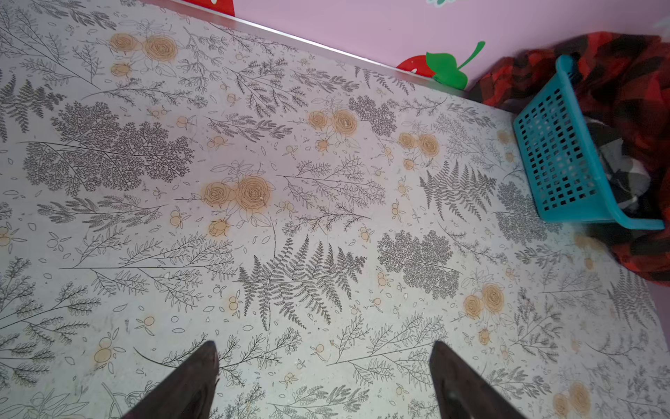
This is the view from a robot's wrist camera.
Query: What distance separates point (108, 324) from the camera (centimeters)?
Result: 22
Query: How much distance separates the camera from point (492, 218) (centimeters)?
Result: 37
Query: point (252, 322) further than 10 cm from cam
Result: yep
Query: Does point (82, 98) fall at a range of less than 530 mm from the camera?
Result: yep
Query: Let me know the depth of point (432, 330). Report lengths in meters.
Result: 0.30
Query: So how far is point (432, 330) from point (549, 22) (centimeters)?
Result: 46
